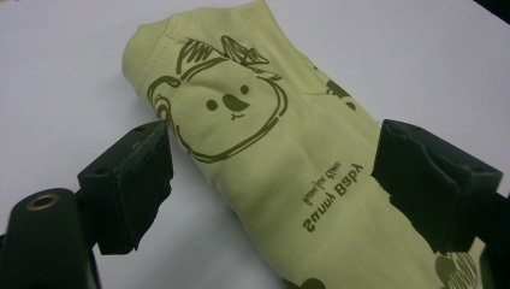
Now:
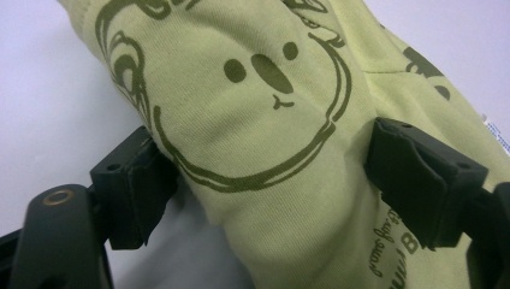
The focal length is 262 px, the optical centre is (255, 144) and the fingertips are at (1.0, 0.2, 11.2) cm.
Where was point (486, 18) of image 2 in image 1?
[388, 60]
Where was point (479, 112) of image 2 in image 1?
[374, 118]
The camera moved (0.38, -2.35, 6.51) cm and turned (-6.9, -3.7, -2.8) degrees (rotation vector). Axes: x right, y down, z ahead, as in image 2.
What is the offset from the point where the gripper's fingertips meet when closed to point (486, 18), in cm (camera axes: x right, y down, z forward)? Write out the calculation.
Match in image 1: (388, 60)
Lens distortion: small
With the camera's turn undone = (388, 60) rotated by (6.9, 3.7, 2.8) degrees = (422, 27)
Parallax in x = 422 - 486 = -64 px
Pixels from centre = 422 - 255 = 167 px
Depth = (focal length × move right - pixels from centre × move ahead) / parallax = (262 × 0.38 - 167 × 6.51) / (-64) = (99.56 - 1087.17) / (-64) = -987.61 / (-64) = 15.4 cm
Right of the camera = (x - centre x) × depth / focal length = (486 - 255) × 15.4 / 262 = 13.6 cm
Down from the camera = (y - centre y) × depth / focal length = (18 - 144) × 15.4 / 262 = -7.4 cm
Offset = (right, down, depth) - fingertips = (13.6, -7.4, 15.4) - (1.0, 0.2, 11.2) = (12.6, -7.6, 4.2) cm
Between the fingers? no
